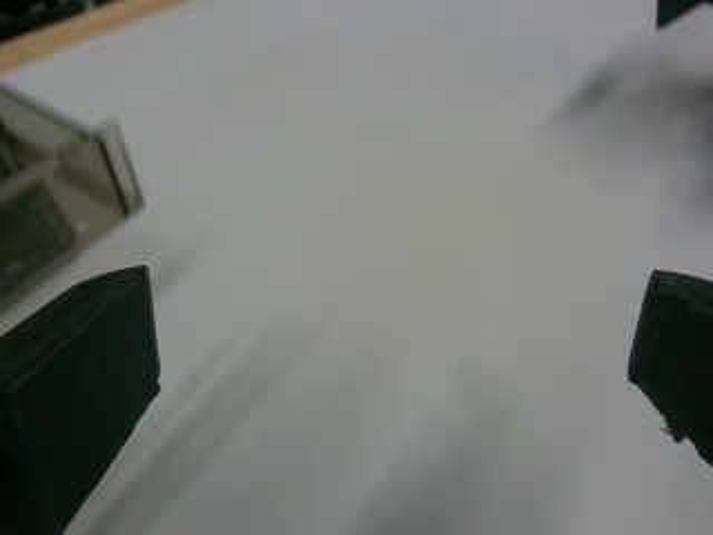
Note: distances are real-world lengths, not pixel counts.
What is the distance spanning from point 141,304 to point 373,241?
16.1cm

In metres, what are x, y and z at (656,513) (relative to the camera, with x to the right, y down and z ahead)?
(0.097, 0.080, 0.157)

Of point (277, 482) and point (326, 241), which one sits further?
point (326, 241)

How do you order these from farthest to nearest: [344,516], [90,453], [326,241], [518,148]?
1. [518,148]
2. [326,241]
3. [344,516]
4. [90,453]

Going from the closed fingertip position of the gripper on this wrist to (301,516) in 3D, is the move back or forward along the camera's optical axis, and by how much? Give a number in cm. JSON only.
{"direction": "forward", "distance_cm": 4.0}

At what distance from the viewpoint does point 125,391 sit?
0.077 meters

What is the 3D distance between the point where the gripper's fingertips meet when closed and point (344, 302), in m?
0.097

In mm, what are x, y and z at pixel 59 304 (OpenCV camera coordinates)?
(-46, 6, 74)

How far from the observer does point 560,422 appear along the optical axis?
0.177m

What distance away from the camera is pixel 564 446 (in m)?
0.171

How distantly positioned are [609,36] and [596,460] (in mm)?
353

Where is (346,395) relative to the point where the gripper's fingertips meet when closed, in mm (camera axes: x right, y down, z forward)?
(-11, 40, 67)

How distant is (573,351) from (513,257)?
0.174 feet

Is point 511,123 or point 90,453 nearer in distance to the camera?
point 90,453

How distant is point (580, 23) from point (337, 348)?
1.210 ft

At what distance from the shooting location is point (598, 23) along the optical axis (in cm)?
40.2

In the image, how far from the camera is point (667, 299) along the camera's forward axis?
0.078 m

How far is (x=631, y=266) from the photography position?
0.748 feet

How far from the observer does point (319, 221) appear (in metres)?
0.243

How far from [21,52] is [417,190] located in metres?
0.343

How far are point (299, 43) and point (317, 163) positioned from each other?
0.496ft

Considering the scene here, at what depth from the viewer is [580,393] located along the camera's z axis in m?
0.184

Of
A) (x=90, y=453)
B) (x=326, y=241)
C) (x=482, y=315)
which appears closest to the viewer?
(x=90, y=453)

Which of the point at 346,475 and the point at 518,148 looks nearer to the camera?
the point at 346,475

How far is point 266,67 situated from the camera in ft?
1.134

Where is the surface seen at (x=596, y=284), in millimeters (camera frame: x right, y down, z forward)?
(109, 8, 221)

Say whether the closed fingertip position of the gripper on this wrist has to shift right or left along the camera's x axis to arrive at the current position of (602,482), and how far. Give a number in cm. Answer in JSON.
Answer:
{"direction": "right", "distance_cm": 7.5}
